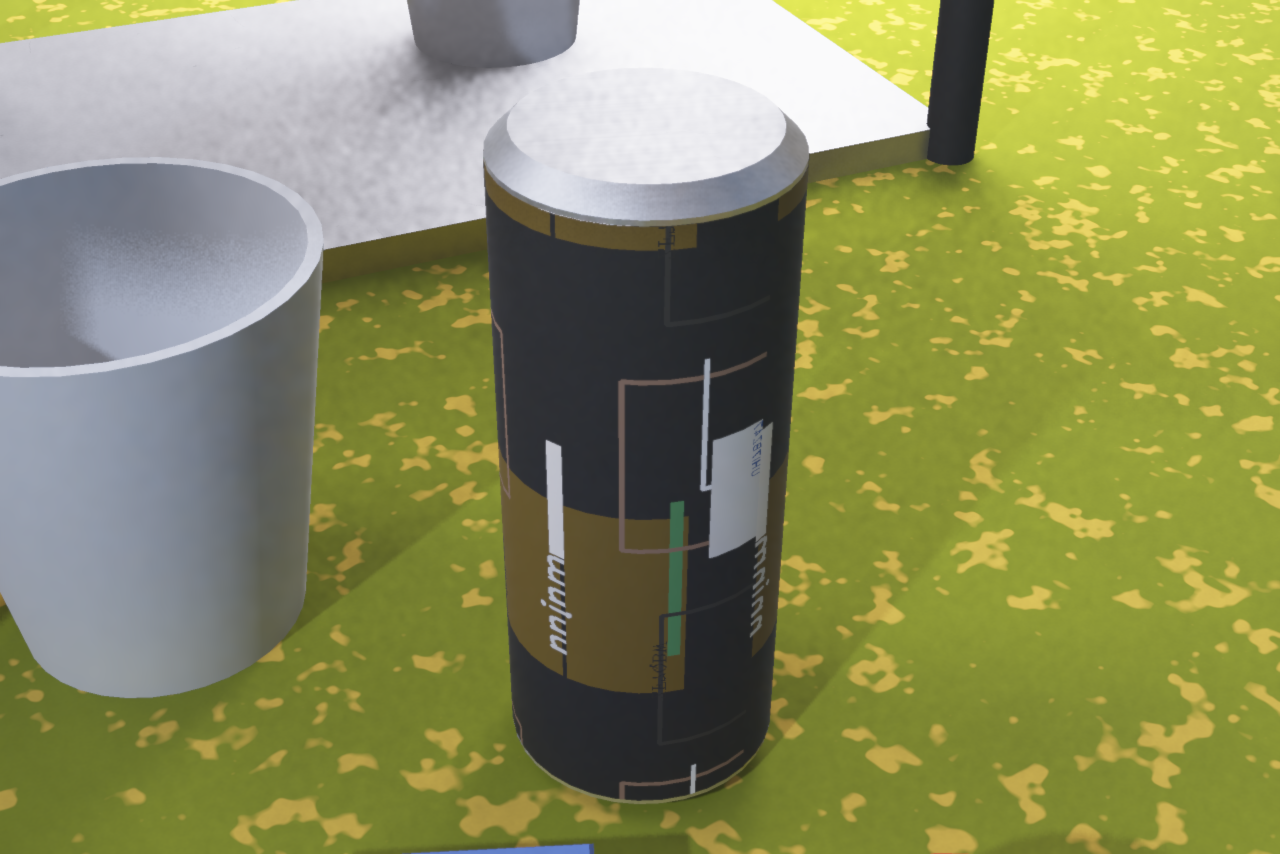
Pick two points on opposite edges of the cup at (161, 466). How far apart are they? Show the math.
Actual span ≈ 11.5 cm
Opposite edges: (161, 695), (162, 157)
Apparent span = √((162 − 161)² + (695 − 157)²) = 538 px
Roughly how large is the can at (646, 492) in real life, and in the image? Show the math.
Actual span ≈ 13.8 cm
Opposite edges: (646, 68), (646, 803)
Apparent span = 803 − 68 = 735 px
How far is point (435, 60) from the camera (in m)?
0.60
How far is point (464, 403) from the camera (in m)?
0.44
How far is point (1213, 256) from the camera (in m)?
0.51
